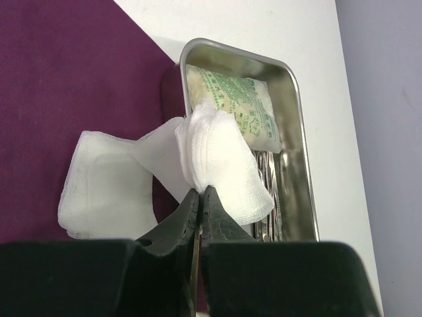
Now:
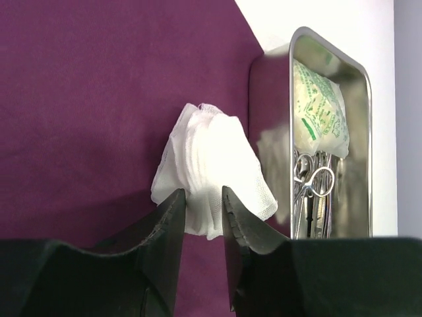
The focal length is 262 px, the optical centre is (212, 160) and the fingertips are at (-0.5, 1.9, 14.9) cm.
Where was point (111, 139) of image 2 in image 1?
[4, 177]
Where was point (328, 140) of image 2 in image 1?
[252, 140]
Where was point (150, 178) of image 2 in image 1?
[55, 206]
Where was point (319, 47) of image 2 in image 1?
[228, 53]
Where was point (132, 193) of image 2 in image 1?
[35, 223]
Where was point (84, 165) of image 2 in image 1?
out of view
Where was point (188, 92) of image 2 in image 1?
[89, 119]
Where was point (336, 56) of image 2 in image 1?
[250, 58]
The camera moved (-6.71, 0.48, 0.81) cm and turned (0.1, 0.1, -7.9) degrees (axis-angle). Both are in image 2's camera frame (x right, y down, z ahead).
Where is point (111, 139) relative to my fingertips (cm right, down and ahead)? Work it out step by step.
Match in image 1: (4, 177)
Lens distortion: small
Without the rotation = (4, 177) rotated by (-0.1, -0.1, 7.9) degrees = (3, 149)
Parallax in x = 3 − 111 = -108 px
Pixels from centre = 3 − 212 = -209 px
Depth = (focal length × move right − pixels from centre × move ahead) ÷ parallax = (262 × (-6.71) − (-209) × 0.81) ÷ (-108) = (-1758.02 − (-169.29)) ÷ (-108) = -1588.73 ÷ (-108) = 14.7 cm
Right of the camera = (x − centre x) × depth ÷ focal length = (111 − 212) × 14.7 ÷ 262 = -5.7 cm
Down from the camera = (y − centre y) × depth ÷ focal length = (139 − 160) × 14.7 ÷ 262 = -1.2 cm
Offset = (right, down, depth) − fingertips = (-5.7, -1.2, 14.7) − (-0.5, 1.9, 14.9) = (-5.2, -3.1, -0.2) cm
Between the fingers? no
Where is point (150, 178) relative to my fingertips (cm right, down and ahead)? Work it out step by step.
Match in image 1: (55, 206)
Lens distortion: small
Without the rotation = (55, 206) rotated by (-0.1, -0.1, 7.9) degrees = (49, 184)
Parallax in x = 49 − 150 = -101 px
Pixels from centre = 49 − 212 = -163 px
Depth = (focal length × move right − pixels from centre × move ahead) ÷ parallax = (262 × (-6.71) − (-163) × 0.81) ÷ (-101) = (-1758.02 − (-132.03)) ÷ (-101) = -1625.99 ÷ (-101) = 16.1 cm
Right of the camera = (x − centre x) × depth ÷ focal length = (150 − 212) × 16.1 ÷ 262 = -3.8 cm
Down from the camera = (y − centre y) × depth ÷ focal length = (178 − 160) × 16.1 ÷ 262 = 1.1 cm
Offset = (right, down, depth) − fingertips = (-3.8, 1.1, 16.1) − (-0.5, 1.9, 14.9) = (-3.3, -0.8, 1.2) cm
Between the fingers? maybe
